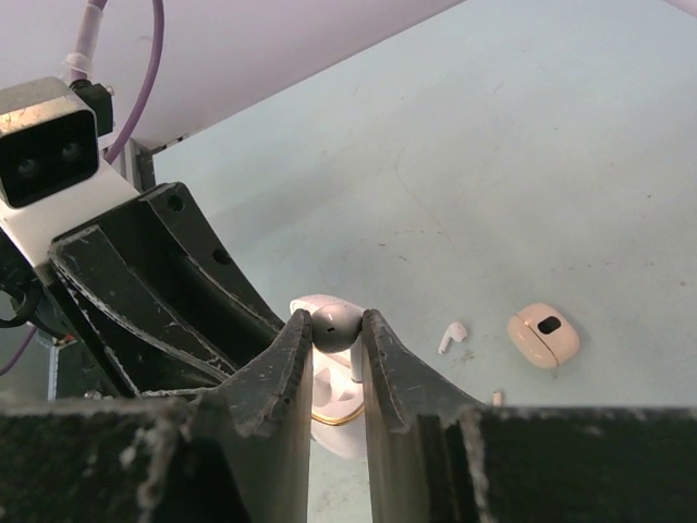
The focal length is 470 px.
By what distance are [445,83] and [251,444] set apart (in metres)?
0.641

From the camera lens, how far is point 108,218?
203mm

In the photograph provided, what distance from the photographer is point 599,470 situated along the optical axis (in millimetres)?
32

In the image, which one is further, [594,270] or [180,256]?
[594,270]

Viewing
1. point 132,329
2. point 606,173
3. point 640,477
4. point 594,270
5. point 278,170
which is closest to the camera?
point 640,477

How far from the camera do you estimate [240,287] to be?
21.3 cm

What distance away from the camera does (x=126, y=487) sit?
0.102 feet

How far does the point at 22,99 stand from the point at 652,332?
1.451ft

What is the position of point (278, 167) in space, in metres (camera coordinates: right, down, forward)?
(-0.094, -0.125, 0.623)

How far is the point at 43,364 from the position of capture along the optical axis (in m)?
0.546

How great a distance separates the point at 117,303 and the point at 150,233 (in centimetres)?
4.3

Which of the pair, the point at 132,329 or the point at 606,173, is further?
the point at 606,173

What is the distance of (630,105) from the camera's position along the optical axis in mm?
516

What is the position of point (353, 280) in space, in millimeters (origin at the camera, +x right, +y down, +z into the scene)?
(5, 20, 491)

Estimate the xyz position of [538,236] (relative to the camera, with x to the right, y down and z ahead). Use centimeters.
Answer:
(18.4, -2.4, 45.8)

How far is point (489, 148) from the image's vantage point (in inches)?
21.13

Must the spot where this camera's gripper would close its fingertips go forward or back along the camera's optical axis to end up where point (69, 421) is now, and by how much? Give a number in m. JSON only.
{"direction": "back", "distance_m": 0.115}

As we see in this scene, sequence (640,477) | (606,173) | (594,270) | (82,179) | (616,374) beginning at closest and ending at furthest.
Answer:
(640,477) → (82,179) → (616,374) → (594,270) → (606,173)

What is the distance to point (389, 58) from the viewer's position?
0.685m

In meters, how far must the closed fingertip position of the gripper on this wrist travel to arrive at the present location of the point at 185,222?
0.104

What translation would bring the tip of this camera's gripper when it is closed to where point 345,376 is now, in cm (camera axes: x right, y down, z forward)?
(0.3, 2.1, 1.0)

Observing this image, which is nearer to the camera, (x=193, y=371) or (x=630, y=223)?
(x=193, y=371)

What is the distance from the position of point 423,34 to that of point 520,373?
0.527 m

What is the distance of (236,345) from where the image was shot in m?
0.214

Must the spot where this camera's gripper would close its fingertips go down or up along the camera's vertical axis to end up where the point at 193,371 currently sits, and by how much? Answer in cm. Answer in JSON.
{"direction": "down", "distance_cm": 2.9}

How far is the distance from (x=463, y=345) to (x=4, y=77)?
70.8 cm

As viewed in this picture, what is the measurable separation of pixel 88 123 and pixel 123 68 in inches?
23.43
